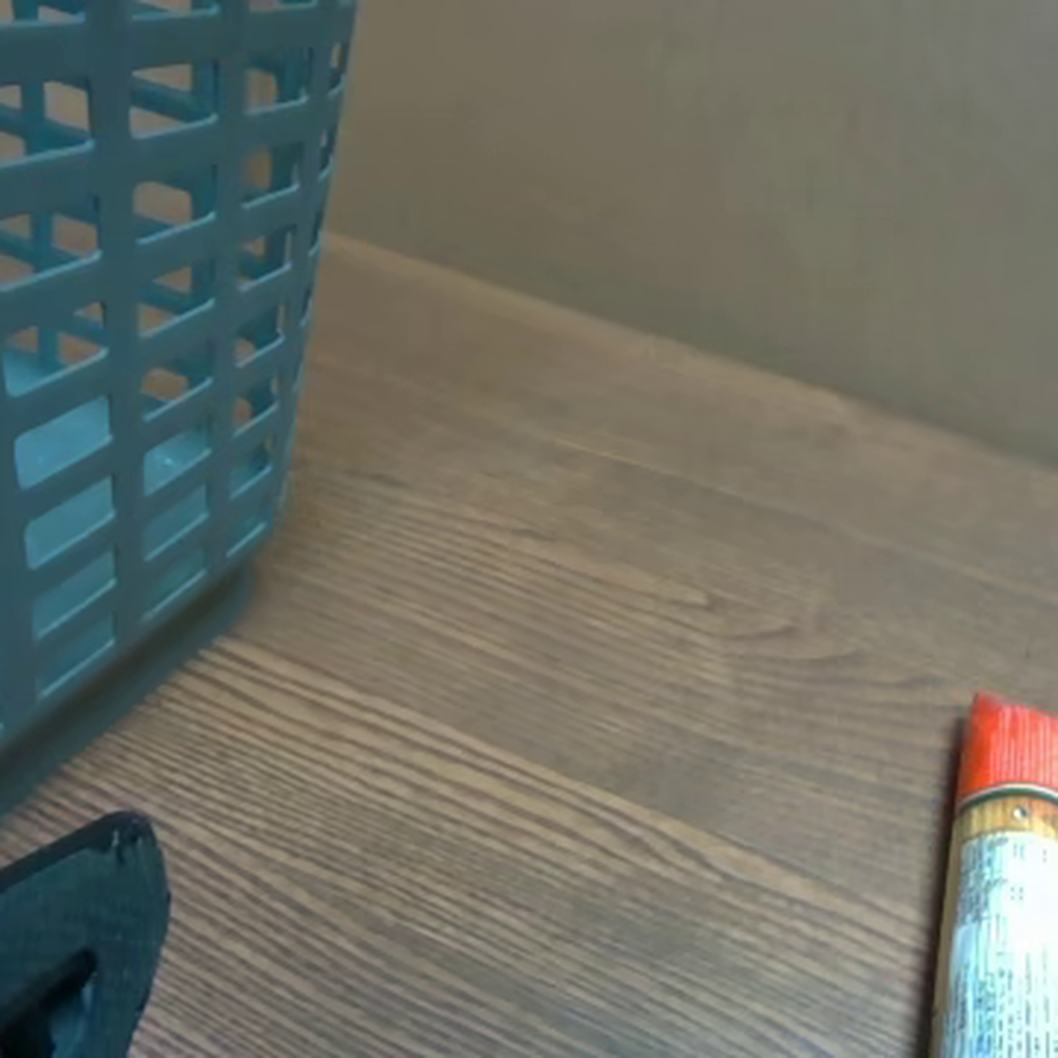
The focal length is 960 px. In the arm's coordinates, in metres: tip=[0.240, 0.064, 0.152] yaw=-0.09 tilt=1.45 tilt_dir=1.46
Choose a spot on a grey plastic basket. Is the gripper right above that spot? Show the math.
Grey plastic basket: pixel (19, 177)
Going straight down, the gripper lands: below the picture
Error right in the picture ≈ -0.121 m
Error up in the picture ≈ 0.115 m
Picture right, in the arm's axes = (cos(yaw), sin(yaw)) = (cos(-0.09), sin(-0.09)) = (0.996, -0.090)
Picture up, in the arm's axes = (-sin(yaw), cos(yaw)) = (0.090, 0.996)
Move = error right * picture right + error up * picture up = -0.121 * (0.996, -0.090) + 0.115 * (0.090, 0.996) = (-0.110, 0.125) m
Target = tip + move = (0.240, 0.064) + (-0.110, 0.125) = (0.130, 0.189) m
Length of the move = sqrt((-0.110)^2 + 0.125^2) = 0.167 m
Lined up (within 0.02 m)? 0.167 >= 0.02, so no
